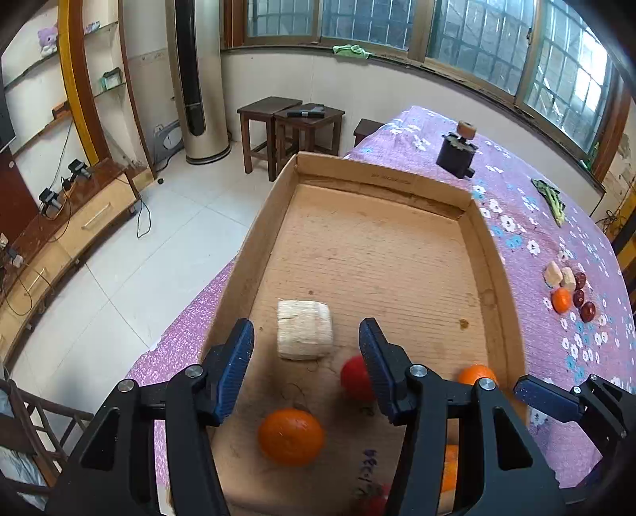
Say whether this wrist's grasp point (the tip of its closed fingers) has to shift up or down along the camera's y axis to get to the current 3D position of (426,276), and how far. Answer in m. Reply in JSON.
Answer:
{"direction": "up", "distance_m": 0.021}

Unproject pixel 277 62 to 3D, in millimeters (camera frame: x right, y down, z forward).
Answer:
(-187, -1294, 1209)

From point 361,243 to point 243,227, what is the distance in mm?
1146

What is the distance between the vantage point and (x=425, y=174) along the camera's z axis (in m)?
0.31

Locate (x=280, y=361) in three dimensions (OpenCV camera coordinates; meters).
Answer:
(-0.016, 0.063, 0.145)

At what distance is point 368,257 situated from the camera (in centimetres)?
20.0

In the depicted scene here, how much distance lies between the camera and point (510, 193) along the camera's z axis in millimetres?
333

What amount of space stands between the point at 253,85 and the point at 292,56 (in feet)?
1.30

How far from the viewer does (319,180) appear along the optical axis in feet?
0.82

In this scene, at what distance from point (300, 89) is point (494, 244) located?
1.57 metres

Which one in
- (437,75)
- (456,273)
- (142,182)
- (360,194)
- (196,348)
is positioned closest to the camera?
(196,348)

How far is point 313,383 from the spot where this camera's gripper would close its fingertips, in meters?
0.04

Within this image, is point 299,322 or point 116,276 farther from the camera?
point 116,276

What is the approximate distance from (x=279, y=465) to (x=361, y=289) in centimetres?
13.6

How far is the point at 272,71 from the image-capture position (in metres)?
1.27

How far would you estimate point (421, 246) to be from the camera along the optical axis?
0.21 m

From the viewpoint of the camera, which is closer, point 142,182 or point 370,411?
point 370,411

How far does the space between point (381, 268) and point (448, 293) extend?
6.5 centimetres

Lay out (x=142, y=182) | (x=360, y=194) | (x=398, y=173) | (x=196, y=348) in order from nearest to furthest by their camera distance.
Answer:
(x=196, y=348), (x=398, y=173), (x=360, y=194), (x=142, y=182)

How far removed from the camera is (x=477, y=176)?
0.35 metres

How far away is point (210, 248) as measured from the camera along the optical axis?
3.862ft

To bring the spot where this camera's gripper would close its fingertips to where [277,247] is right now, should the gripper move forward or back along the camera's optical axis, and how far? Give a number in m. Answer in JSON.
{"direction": "forward", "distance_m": 0.072}

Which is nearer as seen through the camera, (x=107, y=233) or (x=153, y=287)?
(x=153, y=287)

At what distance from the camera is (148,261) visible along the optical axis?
110.2cm

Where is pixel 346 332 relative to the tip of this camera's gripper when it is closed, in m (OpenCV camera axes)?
(0.028, 0.014, 0.029)

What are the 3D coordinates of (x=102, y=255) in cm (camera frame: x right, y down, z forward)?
(-121.2, -2.7, 109.1)

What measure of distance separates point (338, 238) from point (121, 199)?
150.4cm
